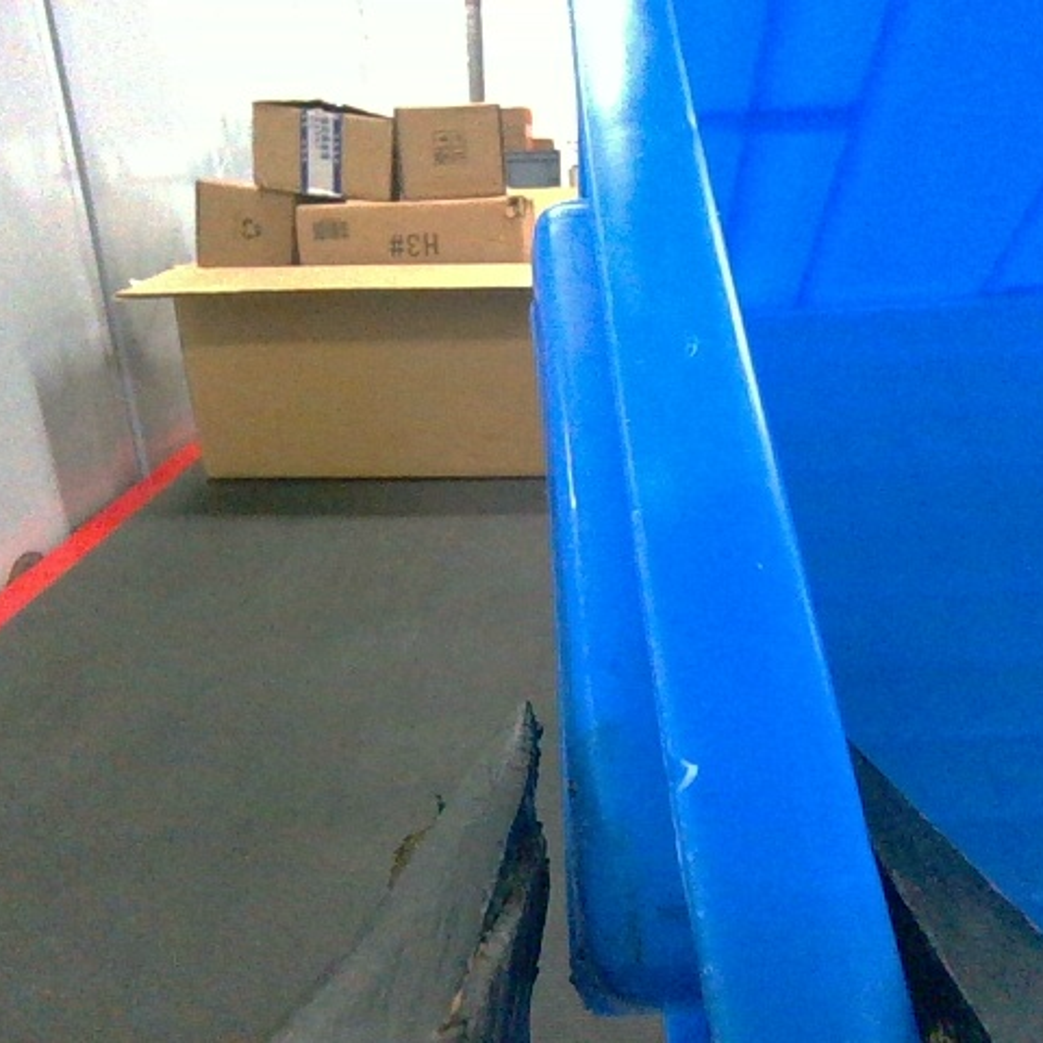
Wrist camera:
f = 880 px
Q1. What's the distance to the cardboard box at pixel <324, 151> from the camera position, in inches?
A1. approx. 39.0 inches

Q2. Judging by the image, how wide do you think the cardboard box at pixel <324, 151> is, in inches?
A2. approx. 3.8 inches

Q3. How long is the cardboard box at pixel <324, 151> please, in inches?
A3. approx. 6.0 inches

